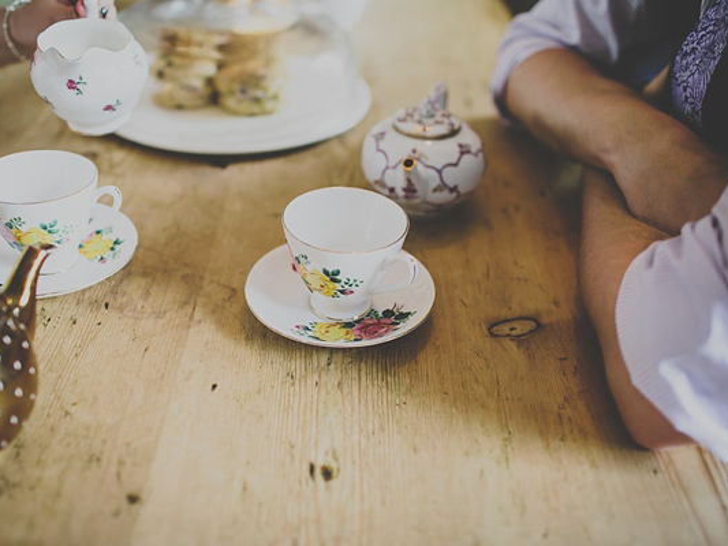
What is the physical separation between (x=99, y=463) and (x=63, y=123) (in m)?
0.65

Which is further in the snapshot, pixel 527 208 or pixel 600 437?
pixel 527 208

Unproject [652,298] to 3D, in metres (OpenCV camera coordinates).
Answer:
(0.23, 0.02, 0.48)

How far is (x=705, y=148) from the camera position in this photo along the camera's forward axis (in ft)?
2.09

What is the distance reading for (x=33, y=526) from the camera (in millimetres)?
401

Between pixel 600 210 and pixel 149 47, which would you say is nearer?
pixel 600 210

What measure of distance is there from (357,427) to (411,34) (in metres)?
1.11

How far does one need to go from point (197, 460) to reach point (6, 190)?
14.6 inches

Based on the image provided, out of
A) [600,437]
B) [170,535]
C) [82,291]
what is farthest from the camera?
[82,291]

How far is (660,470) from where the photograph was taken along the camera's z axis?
0.48 metres

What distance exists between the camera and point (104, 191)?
0.63 metres

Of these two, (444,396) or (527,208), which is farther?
(527,208)

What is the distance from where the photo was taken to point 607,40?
2.94ft

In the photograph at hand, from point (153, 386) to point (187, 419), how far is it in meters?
0.05

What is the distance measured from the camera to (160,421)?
478 mm

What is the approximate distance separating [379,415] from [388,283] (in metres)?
0.17

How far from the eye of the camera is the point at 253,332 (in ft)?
1.88

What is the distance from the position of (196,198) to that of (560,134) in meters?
0.50

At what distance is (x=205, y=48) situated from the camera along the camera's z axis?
3.09 ft

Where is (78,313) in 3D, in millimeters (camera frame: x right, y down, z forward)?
(-275, 39, 576)

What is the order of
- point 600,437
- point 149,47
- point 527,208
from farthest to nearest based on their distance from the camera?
point 149,47 → point 527,208 → point 600,437

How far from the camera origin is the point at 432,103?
2.41 feet

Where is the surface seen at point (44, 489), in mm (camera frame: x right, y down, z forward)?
(-226, 153, 422)
